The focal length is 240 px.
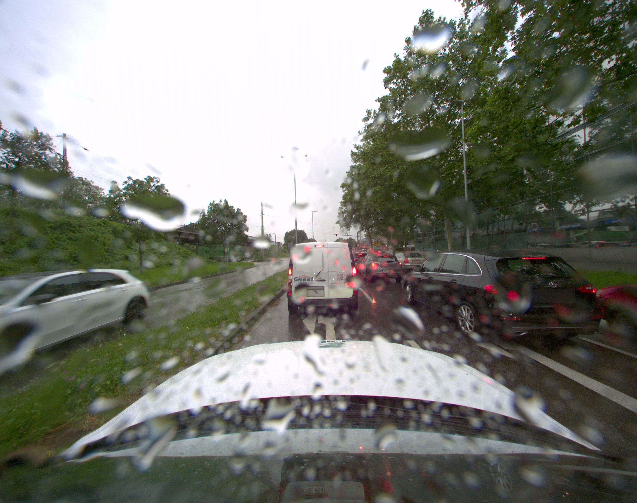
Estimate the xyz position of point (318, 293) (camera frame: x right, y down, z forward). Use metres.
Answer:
(-0.11, 1.01, 5.55)

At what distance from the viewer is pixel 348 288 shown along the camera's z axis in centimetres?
559

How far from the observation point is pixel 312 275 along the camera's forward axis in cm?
560

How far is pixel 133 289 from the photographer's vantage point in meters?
5.79

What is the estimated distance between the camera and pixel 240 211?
32.2m

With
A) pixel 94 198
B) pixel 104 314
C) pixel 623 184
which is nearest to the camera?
pixel 104 314

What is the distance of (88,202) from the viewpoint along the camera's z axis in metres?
61.5

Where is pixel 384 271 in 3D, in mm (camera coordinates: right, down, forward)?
(2938, 991, 11373)

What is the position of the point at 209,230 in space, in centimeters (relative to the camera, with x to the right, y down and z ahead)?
(-1480, -258, 3092)

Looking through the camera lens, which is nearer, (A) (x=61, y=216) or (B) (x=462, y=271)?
(B) (x=462, y=271)

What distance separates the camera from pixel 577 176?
2096 centimetres

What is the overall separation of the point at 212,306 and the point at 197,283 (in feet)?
47.9

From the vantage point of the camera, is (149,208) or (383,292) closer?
(383,292)

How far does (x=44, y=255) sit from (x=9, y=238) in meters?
3.37

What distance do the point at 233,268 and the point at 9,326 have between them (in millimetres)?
22701

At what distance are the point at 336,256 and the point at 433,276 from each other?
2.21 m

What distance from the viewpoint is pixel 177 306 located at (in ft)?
24.3

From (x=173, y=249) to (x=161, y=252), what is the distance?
11.9 feet

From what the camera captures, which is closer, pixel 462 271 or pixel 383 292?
pixel 462 271

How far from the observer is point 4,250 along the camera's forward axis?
49.2ft

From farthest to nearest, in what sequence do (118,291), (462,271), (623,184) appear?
1. (623,184)
2. (118,291)
3. (462,271)

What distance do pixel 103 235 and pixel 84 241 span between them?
369 centimetres

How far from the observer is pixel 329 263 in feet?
18.4
